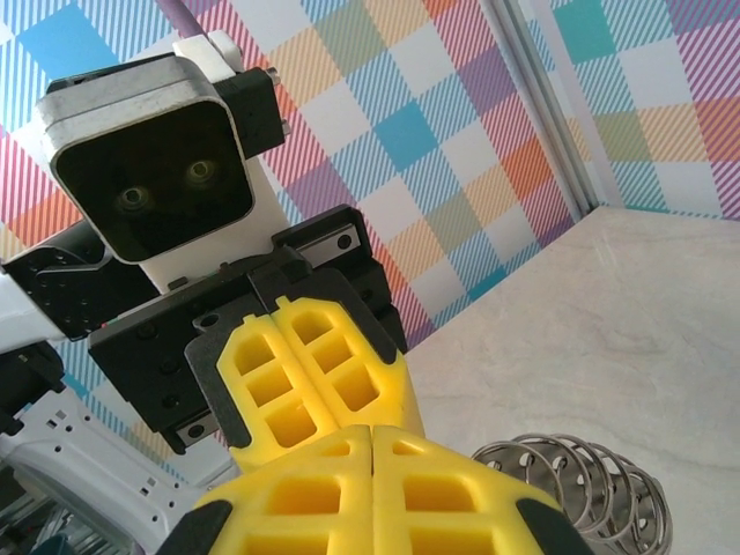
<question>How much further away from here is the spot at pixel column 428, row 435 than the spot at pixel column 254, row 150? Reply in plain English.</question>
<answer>That's about 459 mm.</answer>
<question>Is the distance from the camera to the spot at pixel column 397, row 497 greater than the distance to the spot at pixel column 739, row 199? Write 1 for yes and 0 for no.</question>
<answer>0</answer>
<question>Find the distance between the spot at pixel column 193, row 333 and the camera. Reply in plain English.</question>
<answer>Roughly 147 mm from the viewpoint.</answer>
